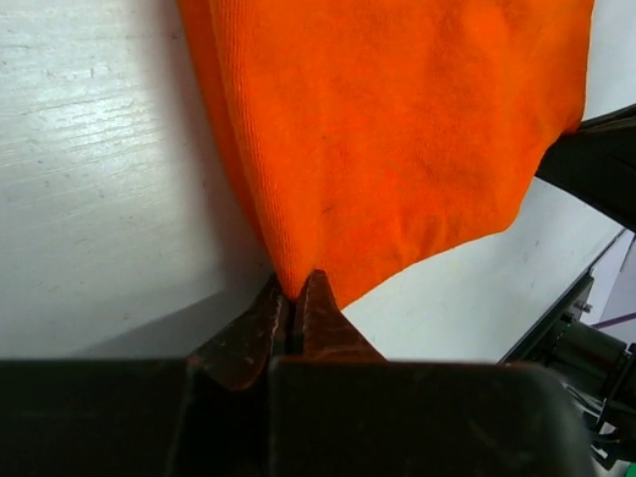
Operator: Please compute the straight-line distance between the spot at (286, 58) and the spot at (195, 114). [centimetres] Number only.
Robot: 2.4
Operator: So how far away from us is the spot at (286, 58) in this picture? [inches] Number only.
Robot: 4.2
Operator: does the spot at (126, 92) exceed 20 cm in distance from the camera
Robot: No
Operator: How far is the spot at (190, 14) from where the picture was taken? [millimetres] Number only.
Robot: 89
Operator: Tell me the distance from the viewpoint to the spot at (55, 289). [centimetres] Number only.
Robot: 9.5
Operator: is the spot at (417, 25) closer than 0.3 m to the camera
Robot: Yes
